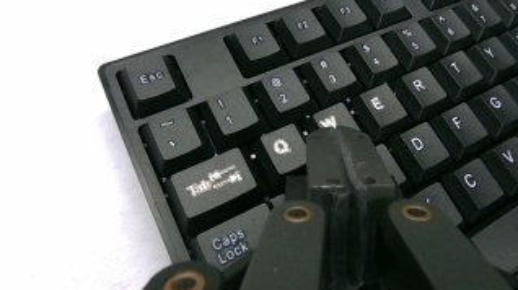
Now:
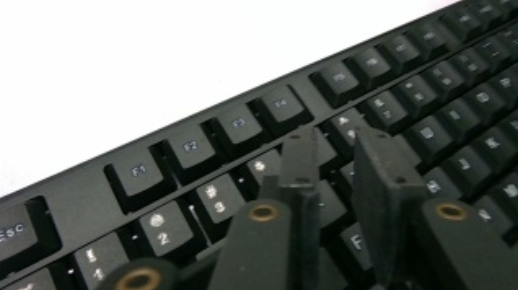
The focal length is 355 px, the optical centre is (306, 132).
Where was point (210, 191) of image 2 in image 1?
[323, 64]
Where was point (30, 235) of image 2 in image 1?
[168, 81]
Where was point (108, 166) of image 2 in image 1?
[228, 37]
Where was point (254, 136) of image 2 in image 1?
[360, 23]
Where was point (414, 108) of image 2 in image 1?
[509, 16]
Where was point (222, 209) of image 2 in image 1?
[334, 80]
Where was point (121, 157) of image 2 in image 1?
[241, 28]
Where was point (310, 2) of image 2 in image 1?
out of view
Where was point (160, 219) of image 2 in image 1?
[280, 82]
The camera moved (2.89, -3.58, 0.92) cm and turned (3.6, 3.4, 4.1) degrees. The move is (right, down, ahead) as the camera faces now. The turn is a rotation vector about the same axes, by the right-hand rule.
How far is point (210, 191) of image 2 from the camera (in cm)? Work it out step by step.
In image 1: (323, 64)
Lens distortion: small
With the camera's turn undone = (323, 64) rotated by (-3.6, -3.4, -4.1) degrees = (298, 87)
Disparity in y = 87 - 191 = -104 px
Pixels from centre = 87 - 132 = -45 px
Depth = (focal length × move down - pixels from centre × move ahead) / disparity = (355 × (-3.58) - (-45) × 0.92) / (-104) = (-1270.9 - (-41.4)) / (-104) = -1229.5 / (-104) = 11.8 cm
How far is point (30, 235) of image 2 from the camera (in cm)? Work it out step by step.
In image 1: (168, 81)
Lens distortion: small
With the camera's turn undone = (168, 81) rotated by (-3.6, -3.4, -4.1) degrees = (142, 113)
Disparity in y = 113 - 235 = -122 px
Pixels from centre = 113 - 132 = -19 px
Depth = (focal length × move down - pixels from centre × move ahead) / disparity = (355 × (-3.58) - (-19) × 0.92) / (-122) = (-1270.9 - (-17.48)) / (-122) = -1253.42 / (-122) = 10.3 cm
